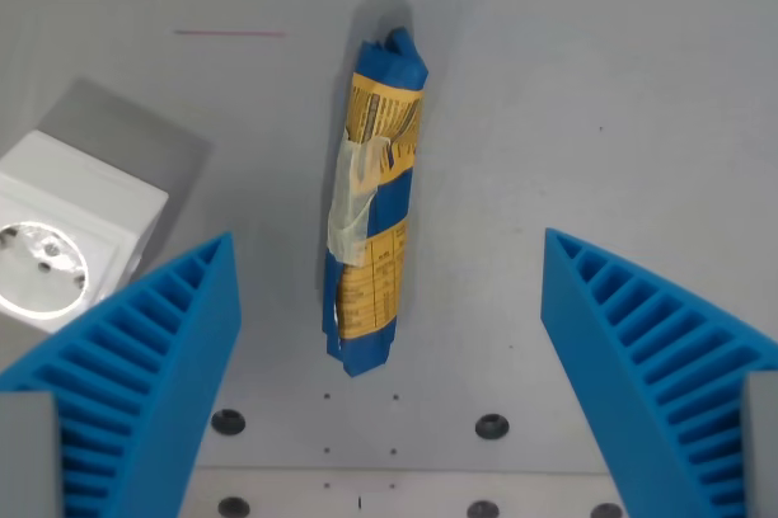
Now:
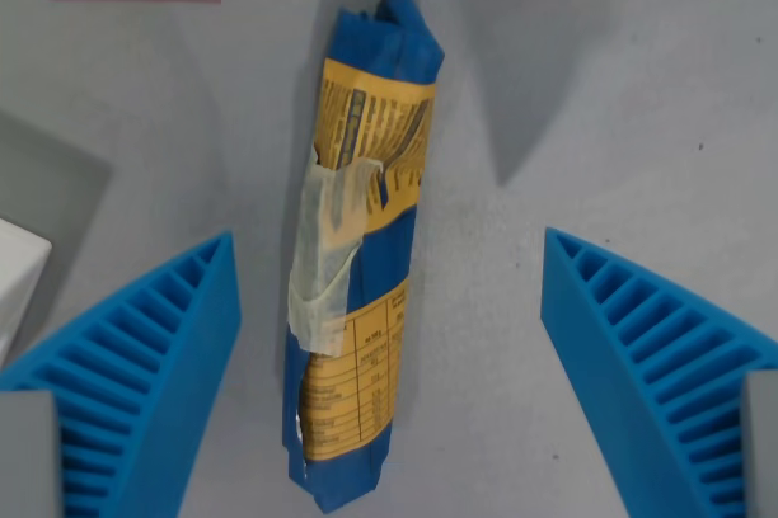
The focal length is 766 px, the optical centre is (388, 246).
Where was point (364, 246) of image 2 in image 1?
[378, 194]
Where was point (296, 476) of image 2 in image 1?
[332, 350]
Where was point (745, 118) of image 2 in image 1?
[631, 109]
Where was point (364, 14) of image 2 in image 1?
[378, 44]
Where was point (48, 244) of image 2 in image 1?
[167, 195]
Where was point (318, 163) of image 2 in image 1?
[349, 139]
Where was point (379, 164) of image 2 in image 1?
[388, 140]
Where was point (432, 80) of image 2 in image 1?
[421, 88]
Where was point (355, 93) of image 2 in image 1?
[373, 95]
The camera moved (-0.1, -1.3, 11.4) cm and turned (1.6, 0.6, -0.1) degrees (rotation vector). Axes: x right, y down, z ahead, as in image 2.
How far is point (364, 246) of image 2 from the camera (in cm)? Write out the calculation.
In image 1: (378, 194)
Lens distortion: small
Corrected for the turn = (378, 194) rotated by (-1.6, -0.6, 0.1) degrees = (370, 215)
Shift in y = 215 - 246 = -31 px
Pixels from centre = 215 - 246 = -31 px
Depth = (focal length · move down - pixels from centre · move ahead) / shift = (766 · (-1.3) - (-31) · 11.4) / (-31) = (-995.8 - (-353.4)) / (-31) = -642.4 / (-31) = 20.7 cm
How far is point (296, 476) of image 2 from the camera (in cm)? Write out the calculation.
In image 1: (332, 350)
Lens distortion: small
Corrected for the turn = (332, 350) rotated by (-1.6, -0.6, 0.1) degrees = (323, 372)
Shift in y = 372 - 476 = -104 px
Pixels from centre = 372 - 246 = 126 px
Depth = (focal length · move down - pixels from centre · move ahead) / shift = (766 · (-1.3) - 126 · 11.4) / (-104) = (-995.8 - 1436.4) / (-104) = -2432.2 / (-104) = 23.4 cm
